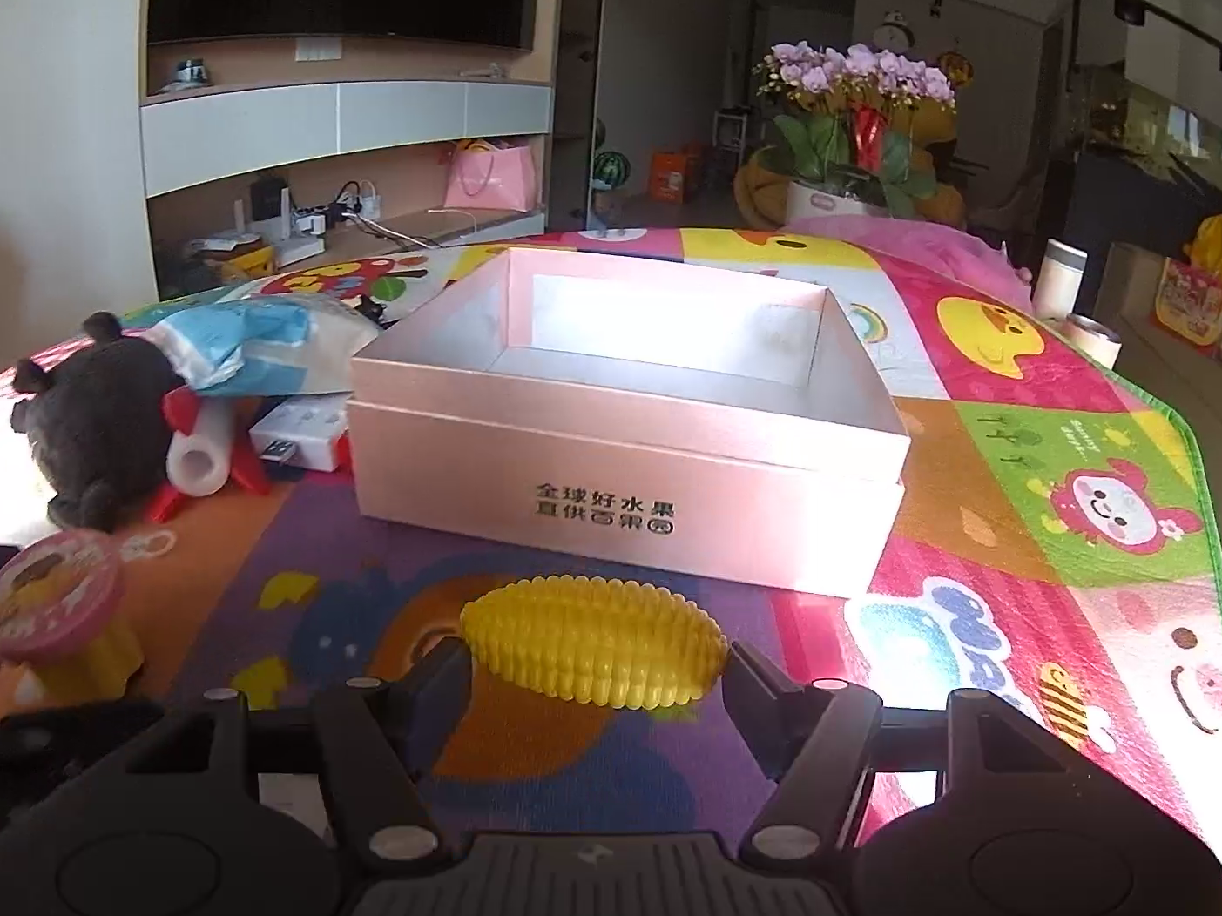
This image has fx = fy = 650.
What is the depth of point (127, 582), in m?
0.206
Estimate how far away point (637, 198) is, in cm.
380.1
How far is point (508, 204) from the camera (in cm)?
221.1
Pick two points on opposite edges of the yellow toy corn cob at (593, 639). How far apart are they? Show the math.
Actual span ≈ 2.6 cm
Endpoints: (584, 704), (602, 578)
Span in pixels = sqrt((602 - 584)^2 + (704 - 578)^2) = 127 px
